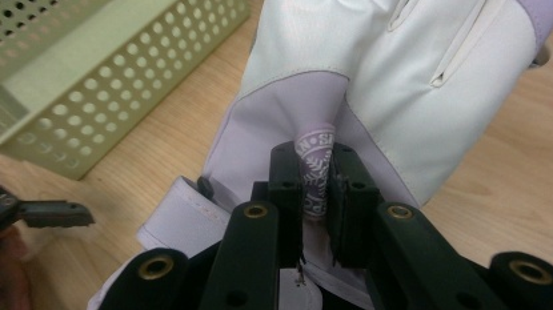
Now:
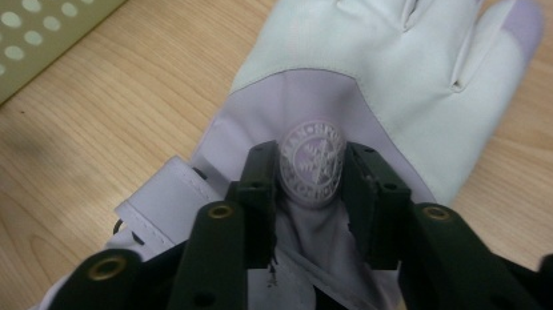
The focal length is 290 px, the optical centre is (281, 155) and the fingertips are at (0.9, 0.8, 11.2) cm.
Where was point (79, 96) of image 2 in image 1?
[140, 166]
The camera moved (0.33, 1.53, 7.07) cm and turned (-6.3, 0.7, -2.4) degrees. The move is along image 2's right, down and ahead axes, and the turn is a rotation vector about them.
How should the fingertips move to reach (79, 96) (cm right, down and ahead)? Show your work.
Same point in image 1: (140, 166)
Lens distortion: small
Corrected for the turn = (140, 166) rotated by (6.3, -0.7, 2.4) degrees = (135, 128)
Shift in x = 135 - 79 = 56 px
Pixels from centre = 135 - 281 = -146 px
Depth = (focal length * move right - pixels from centre * move ahead) / shift = (290 * 0.33 - (-146) * 7.07) / 56 = (95.7 - (-1032.22)) / 56 = 1127.92 / 56 = 20.1 cm
Right of the camera = (x - centre x) * depth / focal length = (79 - 281) * 20.1 / 290 = -14.0 cm
Down from the camera = (y - centre y) * depth / focal length = (96 - 155) * 20.1 / 290 = -4.1 cm
From the fingertips = (right, down, depth) - fingertips = (-14.0, -4.1, 20.1) - (0.9, 0.8, 11.2) = (-14.9, -4.9, 8.9) cm
Would closing now pinch that exact spot? no
